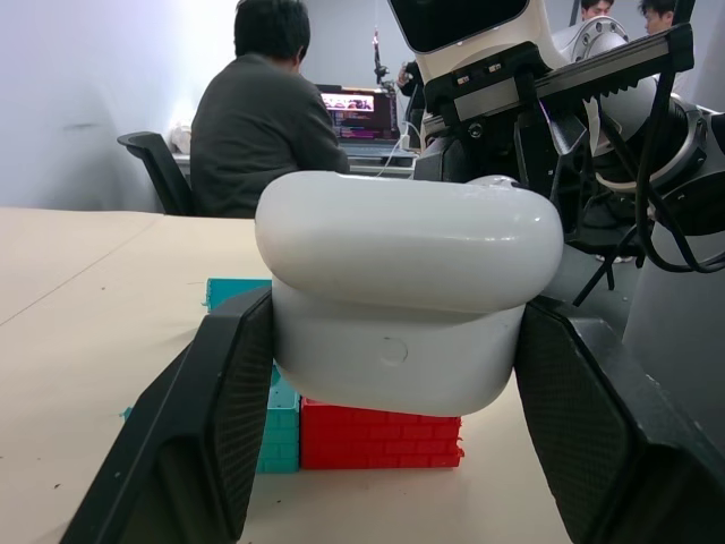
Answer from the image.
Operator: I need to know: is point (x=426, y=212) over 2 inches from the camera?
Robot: yes
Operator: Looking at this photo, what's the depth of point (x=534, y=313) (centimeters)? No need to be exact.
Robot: approx. 9 centimeters
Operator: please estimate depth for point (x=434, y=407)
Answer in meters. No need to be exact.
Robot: approx. 0.09 meters
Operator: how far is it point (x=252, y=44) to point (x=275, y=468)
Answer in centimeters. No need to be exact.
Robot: approx. 114 centimeters
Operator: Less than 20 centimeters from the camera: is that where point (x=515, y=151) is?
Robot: yes
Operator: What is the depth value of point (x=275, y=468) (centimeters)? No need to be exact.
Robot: approx. 21 centimeters
